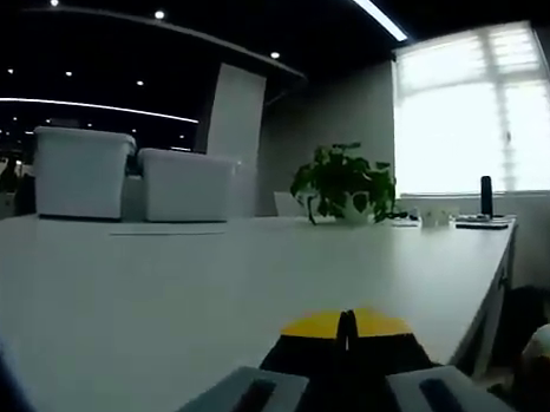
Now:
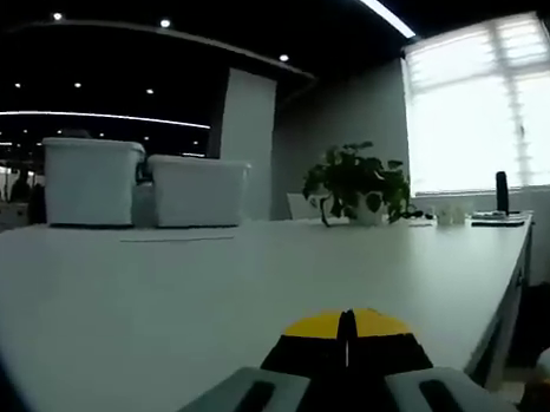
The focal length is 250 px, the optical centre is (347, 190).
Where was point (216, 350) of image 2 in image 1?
[223, 341]
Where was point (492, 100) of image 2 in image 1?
[480, 106]
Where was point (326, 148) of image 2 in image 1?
[314, 147]
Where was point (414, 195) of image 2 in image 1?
[399, 196]
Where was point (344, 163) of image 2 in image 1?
[331, 162]
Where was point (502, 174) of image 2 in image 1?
[487, 178]
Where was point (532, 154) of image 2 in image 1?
[518, 160]
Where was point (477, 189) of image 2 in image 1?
[461, 192]
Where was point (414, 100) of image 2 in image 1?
[403, 103]
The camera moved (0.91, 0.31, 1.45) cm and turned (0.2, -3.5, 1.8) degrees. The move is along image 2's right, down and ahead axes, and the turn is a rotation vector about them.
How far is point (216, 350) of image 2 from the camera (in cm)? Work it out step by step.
Match in image 1: (223, 341)
Lens distortion: too large to triangulate
Estimated depth ≈ 10.1 cm
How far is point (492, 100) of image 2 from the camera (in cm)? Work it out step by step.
Match in image 1: (480, 106)
Lens distortion: too large to triangulate
Estimated depth ≈ 197.2 cm
